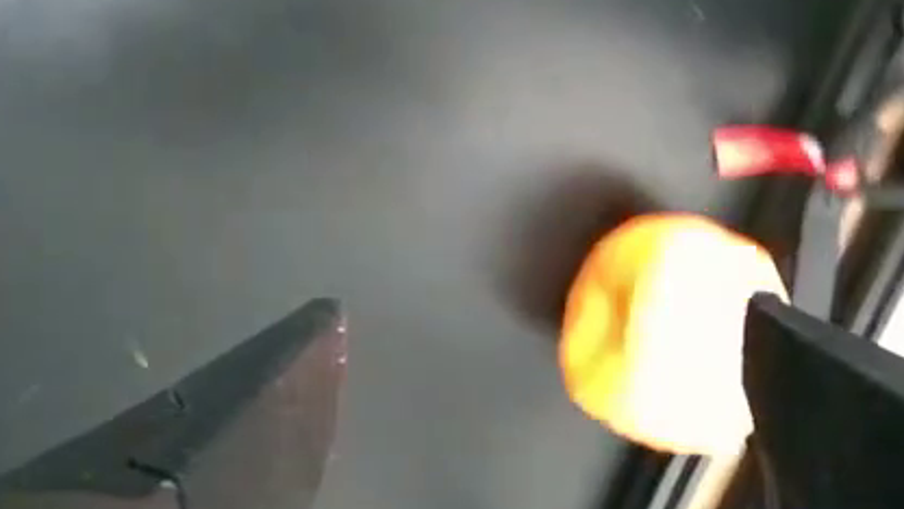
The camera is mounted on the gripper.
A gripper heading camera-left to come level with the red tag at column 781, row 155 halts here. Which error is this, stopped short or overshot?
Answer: Overshot.
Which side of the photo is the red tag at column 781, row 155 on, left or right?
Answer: Right.
